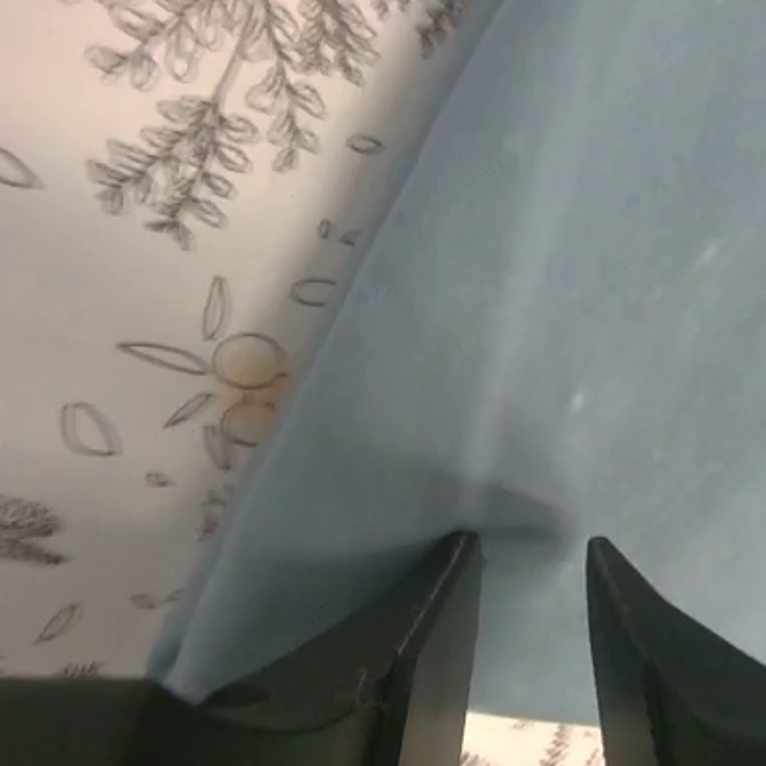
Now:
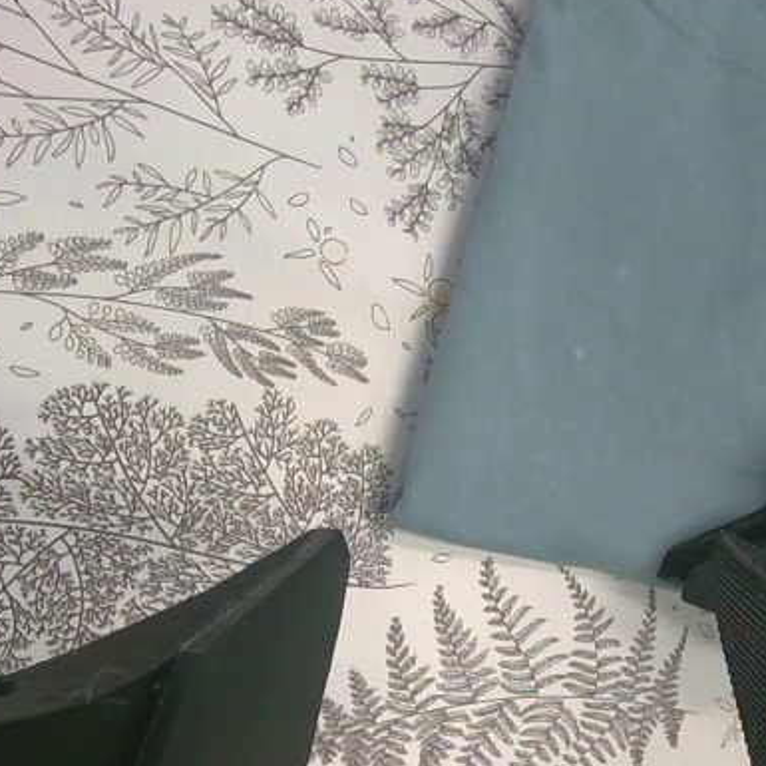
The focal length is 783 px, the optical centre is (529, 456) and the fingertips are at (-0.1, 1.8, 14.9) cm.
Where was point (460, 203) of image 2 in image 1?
[309, 153]
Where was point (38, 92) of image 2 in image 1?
out of view
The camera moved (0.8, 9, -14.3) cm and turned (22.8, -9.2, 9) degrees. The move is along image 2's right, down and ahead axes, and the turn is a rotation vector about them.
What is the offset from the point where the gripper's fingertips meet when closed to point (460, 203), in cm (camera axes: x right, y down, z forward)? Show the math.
In image 1: (309, 153)
Lens distortion: small
Corrected for the turn = (309, 153) rotated by (-22.8, 9.2, -9) degrees = (433, 507)
Disparity in y = 507 - 203 = 304 px
Pixels from centre = 507 - 456 = 51 px
Depth = (focal length * move down - pixels from centre * move ahead) / disparity = (783 * 9 - 51 * (-14.3)) / 304 = (7047 - (-729.3)) / 304 = 7776.3 / 304 = 25.6 cm
Right of the camera = (x - centre x) * depth / focal length = (460 - 529) * 25.6 / 783 = -2.3 cm
Down from the camera = (y - centre y) * depth / focal length = (203 - 456) * 25.6 / 783 = -8.3 cm
From the fingertips = (right, down, depth) - fingertips = (-2.3, -8.3, 25.6) - (-0.1, 1.8, 14.9) = (-2.2, -10.1, 10.7) cm
Between the fingers? no
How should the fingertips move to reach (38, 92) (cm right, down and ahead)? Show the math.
In image 1: out of view, so can't triangulate
Depth by eye ≈ 20.0 cm
Right of the camera ≈ -12.7 cm
Down from the camera ≈ -9.5 cm
From the fingertips = (right, down, depth) - fingertips = (-12.7, -9.5, 20.0) - (-0.1, 1.8, 14.9) = (-12.6, -11.3, 5.1) cm
Between the fingers? no
